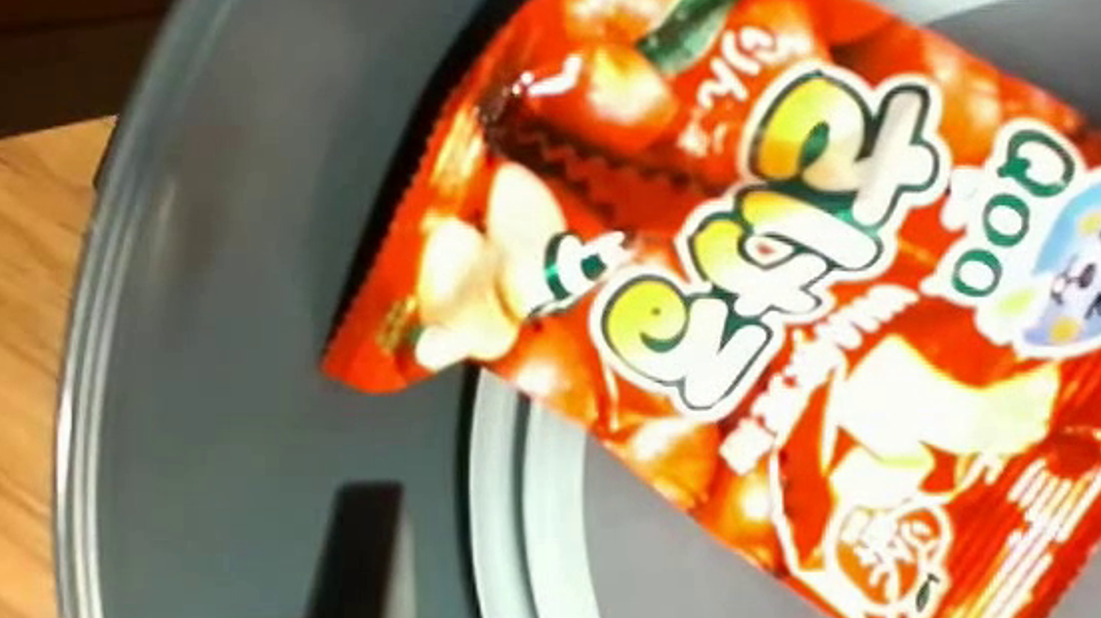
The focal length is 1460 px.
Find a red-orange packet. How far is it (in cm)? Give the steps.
Location: (884, 304)
Edges: (689, 512), (950, 43)
Size in pixels = √((950 - 689)² + (512 - 43)²) = 537 px
Real size ≈ 8.8 cm
Depth = focal length × real size / size in pixels = 1460 × 8.8 / 537 = 23.9 cm
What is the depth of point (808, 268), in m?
0.23
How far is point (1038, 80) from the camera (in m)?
0.24
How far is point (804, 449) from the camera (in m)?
0.25
